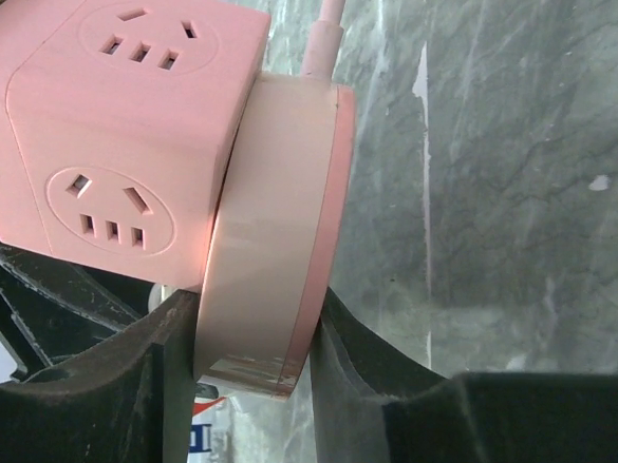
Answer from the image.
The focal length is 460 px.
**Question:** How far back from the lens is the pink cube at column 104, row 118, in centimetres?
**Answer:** 9.4 centimetres

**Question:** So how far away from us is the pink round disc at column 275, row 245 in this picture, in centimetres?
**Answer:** 10.6 centimetres

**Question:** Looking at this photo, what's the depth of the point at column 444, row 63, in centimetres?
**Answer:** 17.8 centimetres

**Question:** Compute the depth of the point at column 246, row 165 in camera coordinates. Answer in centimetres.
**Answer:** 10.8 centimetres

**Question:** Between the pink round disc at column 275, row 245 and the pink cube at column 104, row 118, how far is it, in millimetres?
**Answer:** 47 millimetres

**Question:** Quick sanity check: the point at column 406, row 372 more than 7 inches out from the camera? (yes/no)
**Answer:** No

